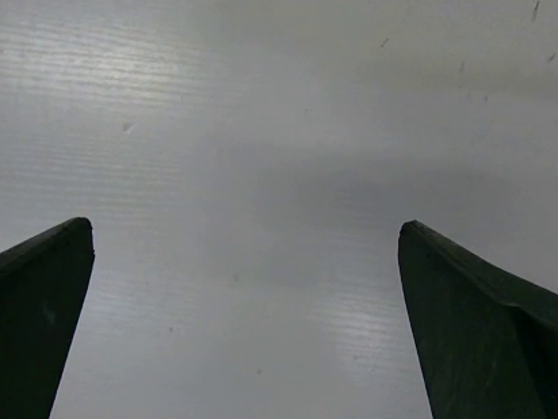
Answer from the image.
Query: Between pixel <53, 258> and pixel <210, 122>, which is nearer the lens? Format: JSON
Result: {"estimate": "pixel <53, 258>"}
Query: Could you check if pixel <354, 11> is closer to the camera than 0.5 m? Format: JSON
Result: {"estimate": true}
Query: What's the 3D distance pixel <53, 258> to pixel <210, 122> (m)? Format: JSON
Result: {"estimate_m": 0.189}
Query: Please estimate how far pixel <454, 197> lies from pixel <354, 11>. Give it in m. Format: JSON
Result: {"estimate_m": 0.123}
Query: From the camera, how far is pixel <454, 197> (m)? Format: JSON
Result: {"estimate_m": 0.316}
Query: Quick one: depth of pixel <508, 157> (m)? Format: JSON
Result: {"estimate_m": 0.312}
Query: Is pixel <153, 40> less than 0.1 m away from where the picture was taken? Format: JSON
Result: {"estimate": false}
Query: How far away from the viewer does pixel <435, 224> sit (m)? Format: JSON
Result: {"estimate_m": 0.320}
